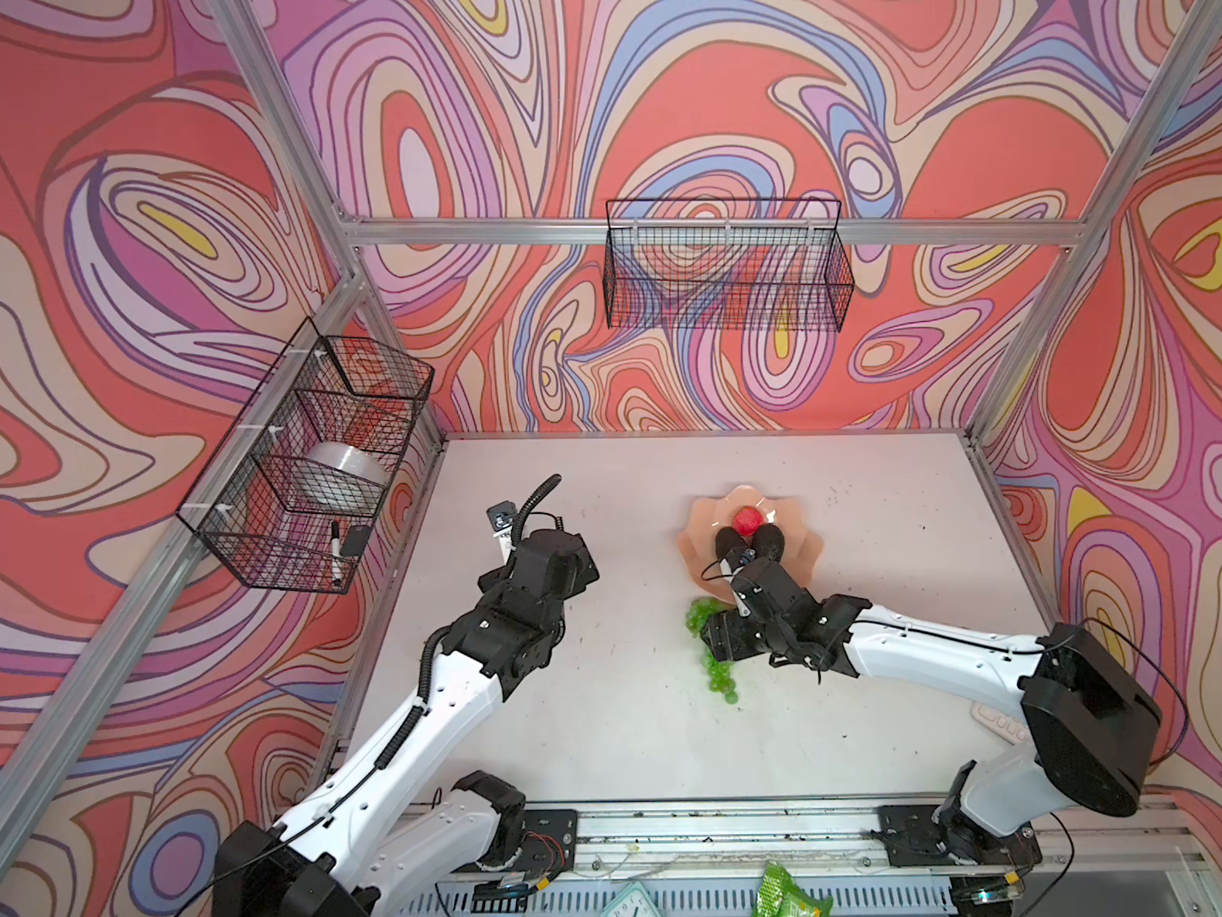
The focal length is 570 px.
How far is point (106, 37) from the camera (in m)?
0.554
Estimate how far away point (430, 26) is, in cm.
74.0
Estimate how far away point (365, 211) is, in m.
0.899
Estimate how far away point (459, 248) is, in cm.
95.9
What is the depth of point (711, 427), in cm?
127.9
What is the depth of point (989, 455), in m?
1.255
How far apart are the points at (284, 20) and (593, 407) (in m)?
0.725
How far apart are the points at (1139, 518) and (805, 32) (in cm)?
82.9
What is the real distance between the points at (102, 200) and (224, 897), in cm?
63.3
